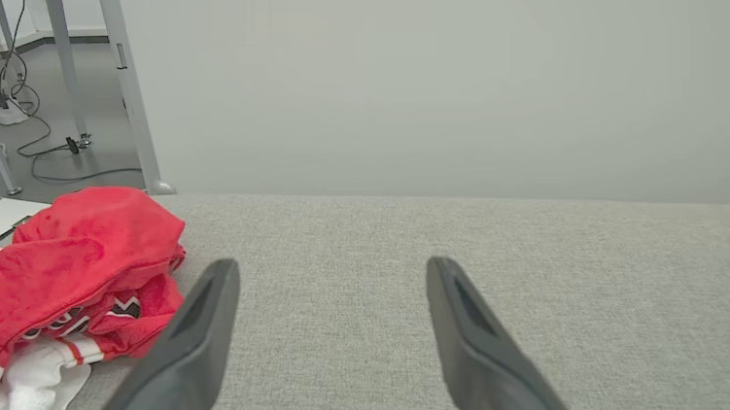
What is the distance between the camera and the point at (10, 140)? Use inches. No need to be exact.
60 in
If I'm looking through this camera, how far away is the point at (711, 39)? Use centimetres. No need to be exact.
59 cm
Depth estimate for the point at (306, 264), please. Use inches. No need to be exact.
14 in
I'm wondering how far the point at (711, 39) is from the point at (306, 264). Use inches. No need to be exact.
22 in
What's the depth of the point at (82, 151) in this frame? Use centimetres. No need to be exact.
147 cm
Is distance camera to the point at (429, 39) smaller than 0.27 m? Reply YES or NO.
NO
